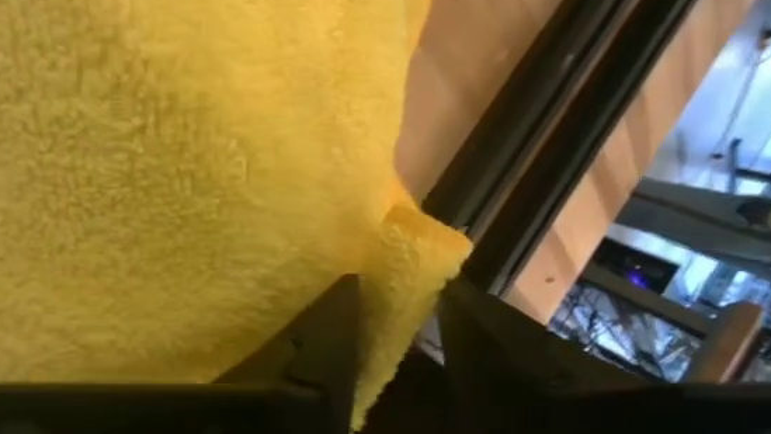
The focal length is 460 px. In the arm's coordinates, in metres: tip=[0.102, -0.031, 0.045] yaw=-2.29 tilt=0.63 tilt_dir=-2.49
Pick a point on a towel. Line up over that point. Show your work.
Towel: pixel (410, 266)
Going straight down, the gripper lands at: (399, 289)
Offset right in the picture ≈ 0.001 m
Offset up in the picture ≈ 0.008 m
Picture right, in the arm's axes = (cos(yaw), sin(yaw)) = (cos(-2.29), sin(-2.29)) = (-0.659, -0.752)
Picture up, in the arm's axes = (-sin(yaw), cos(yaw)) = (0.752, -0.659)
Move = offset right × picture right + offset up × picture up = 0.001 × (-0.659, -0.752) + 0.008 × (0.752, -0.659) = (0.005, -0.006) m
Target = tip + move = (0.102, -0.031) + (0.005, -0.006) = (0.107, -0.037) m
Distance to move = √(0.005² + (-0.006)²) = 0.008 m
Lined up already (within 0.02 m)? 0.008 < 0.02, so yes
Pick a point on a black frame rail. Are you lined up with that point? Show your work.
Black frame rail: pixel (537, 141)
Going straight down, the gripper lands at: (399, 289)
Offset right in the picture ≈ 0.131 m
Offset up in the picture ≈ -0.002 m
Picture right, in the arm's axes = (cos(yaw), sin(yaw)) = (cos(-2.29), sin(-2.29)) = (-0.659, -0.752)
Picture up, in the arm's axes = (-sin(yaw), cos(yaw)) = (0.752, -0.659)
Move = offset right × picture right + offset up × picture up = 0.131 × (-0.659, -0.752) + (-0.002) × (0.752, -0.659) = (-0.088, -0.097) m
Target = tip + move = (0.102, -0.031) + (-0.088, -0.097) = (0.014, -0.128) m
Distance to move = √((-0.088)² + (-0.097)²) = 0.131 m
Lined up (within 0.02 m)? 0.131 ≥ 0.02, so no
